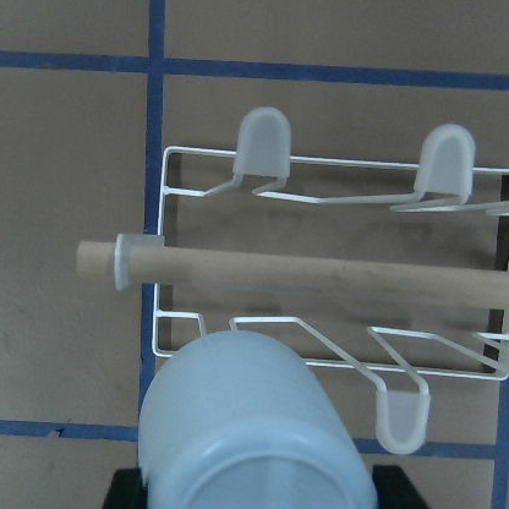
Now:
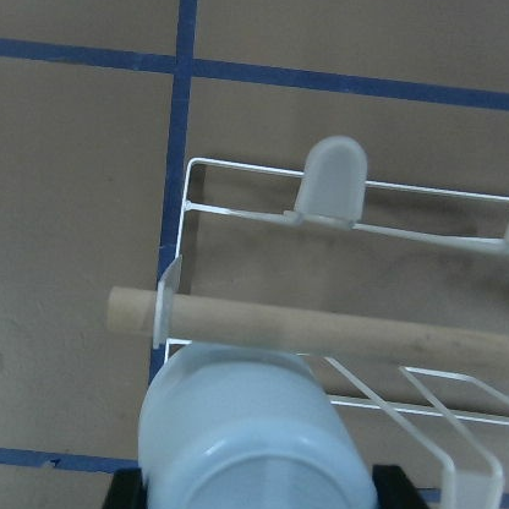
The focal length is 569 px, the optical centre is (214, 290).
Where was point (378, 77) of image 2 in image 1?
[333, 65]
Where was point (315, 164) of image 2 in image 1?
[246, 133]
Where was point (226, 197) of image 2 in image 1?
[201, 182]
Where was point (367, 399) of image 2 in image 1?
[341, 360]
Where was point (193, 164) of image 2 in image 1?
[169, 153]
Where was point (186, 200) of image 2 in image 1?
[164, 185]
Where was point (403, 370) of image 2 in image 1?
[370, 330]
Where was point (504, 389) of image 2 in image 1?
[469, 345]
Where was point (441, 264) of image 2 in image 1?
[402, 232]
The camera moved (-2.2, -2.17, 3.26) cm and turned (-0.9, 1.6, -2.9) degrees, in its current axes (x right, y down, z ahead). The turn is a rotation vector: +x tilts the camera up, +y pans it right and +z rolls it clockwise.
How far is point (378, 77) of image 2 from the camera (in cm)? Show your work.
In image 1: (333, 65)
Lens distortion: small
Without the rotation = (333, 65) rotated by (0.9, -1.6, 2.9) degrees = (329, 62)
Disparity in x = 329 - 378 = -49 px
Pixels from centre = 329 - 214 = 115 px
Depth = (focal length * move right - pixels from centre * move ahead) / disparity = (569 * (-2.2) - 115 * 3.26) / (-49) = (-1251.8 - 374.9) / (-49) = -1626.7 / (-49) = 33.2 cm
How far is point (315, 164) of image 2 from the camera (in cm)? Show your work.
In image 1: (246, 133)
Lens distortion: small
Without the rotation = (246, 133) rotated by (0.9, -1.6, 2.9) degrees = (238, 125)
Disparity in x = 238 - 315 = -77 px
Pixels from centre = 238 - 214 = 24 px
Depth = (focal length * move right - pixels from centre * move ahead) / disparity = (569 * (-2.2) - 24 * 3.26) / (-77) = (-1251.8 - 78.24) / (-77) = -1330.04 / (-77) = 17.3 cm
